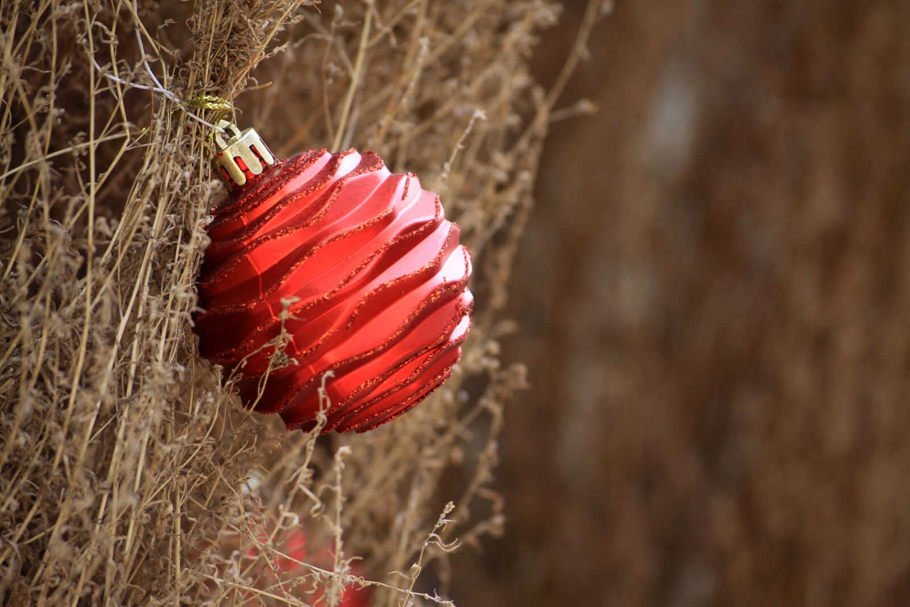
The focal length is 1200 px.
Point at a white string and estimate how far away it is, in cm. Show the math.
Location: (156, 87)
Opposite edges: (93, 56), (224, 132)
Span in pixels = sqrt((224 - 93)^2 + (132 - 56)^2) = 151 px
Real span: about 4.0 cm
Depth = focal length * real span / span in pixels = 1200 * 4.0 / 151 = 31.8 cm
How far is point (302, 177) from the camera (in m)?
0.311
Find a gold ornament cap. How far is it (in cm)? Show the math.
Location: (239, 155)
Opposite edges: (231, 123), (245, 182)
Span in pixels = sqrt((245 - 231)^2 + (182 - 123)^2) = 61 px
Real span: about 1.6 cm
Depth = focal length * real span / span in pixels = 1200 * 1.6 / 61 = 31.5 cm
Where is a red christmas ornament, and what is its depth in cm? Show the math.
Location: (332, 283)
Opposite edges: (223, 122), (414, 403)
Span in pixels = sqrt((414 - 223)^2 + (403 - 122)^2) = 340 px
Real span: about 8.8 cm
Depth = focal length * real span / span in pixels = 1200 * 8.8 / 340 = 31.1 cm
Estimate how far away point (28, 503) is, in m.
0.318
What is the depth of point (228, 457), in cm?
34.4
